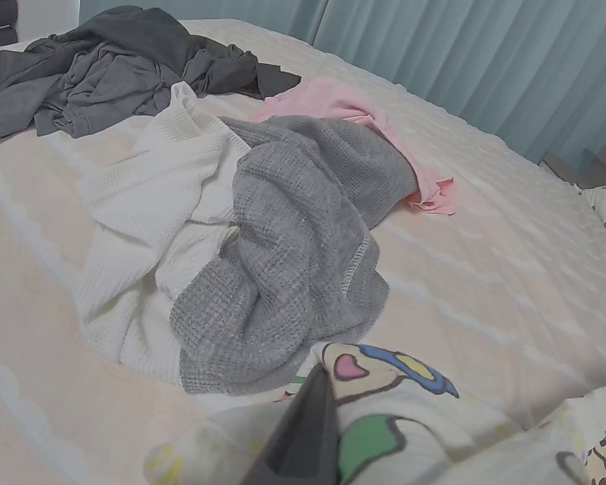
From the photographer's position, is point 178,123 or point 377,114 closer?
point 178,123

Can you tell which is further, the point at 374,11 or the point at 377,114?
the point at 374,11

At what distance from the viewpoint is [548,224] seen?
19.03 inches

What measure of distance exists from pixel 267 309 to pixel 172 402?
7.7 centimetres

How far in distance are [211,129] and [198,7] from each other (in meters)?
1.50

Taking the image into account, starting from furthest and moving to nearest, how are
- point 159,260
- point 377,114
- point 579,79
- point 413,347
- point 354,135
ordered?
point 579,79
point 377,114
point 354,135
point 413,347
point 159,260

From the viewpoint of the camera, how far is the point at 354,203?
272mm

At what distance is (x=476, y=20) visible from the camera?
2.762 feet

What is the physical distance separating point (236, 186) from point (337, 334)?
0.389 feet

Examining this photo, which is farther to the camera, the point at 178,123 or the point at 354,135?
the point at 354,135

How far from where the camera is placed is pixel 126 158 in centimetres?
20.2

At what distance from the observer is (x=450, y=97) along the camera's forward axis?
1080 mm

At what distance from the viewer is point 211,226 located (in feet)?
0.66

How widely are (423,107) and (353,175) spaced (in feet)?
2.49

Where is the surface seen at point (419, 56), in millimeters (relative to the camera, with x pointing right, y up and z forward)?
(483, 794, 1012)

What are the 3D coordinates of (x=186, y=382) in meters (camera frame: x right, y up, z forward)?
(-0.066, -0.078, 0.150)

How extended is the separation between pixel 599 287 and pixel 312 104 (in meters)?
0.59

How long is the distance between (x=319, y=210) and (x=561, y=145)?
1.65 meters

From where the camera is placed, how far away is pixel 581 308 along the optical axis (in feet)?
0.98

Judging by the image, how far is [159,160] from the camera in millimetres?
211

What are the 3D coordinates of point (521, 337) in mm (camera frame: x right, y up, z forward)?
(213, -101, 233)

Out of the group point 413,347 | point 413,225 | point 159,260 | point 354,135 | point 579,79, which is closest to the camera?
point 159,260

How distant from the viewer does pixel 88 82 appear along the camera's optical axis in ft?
0.92
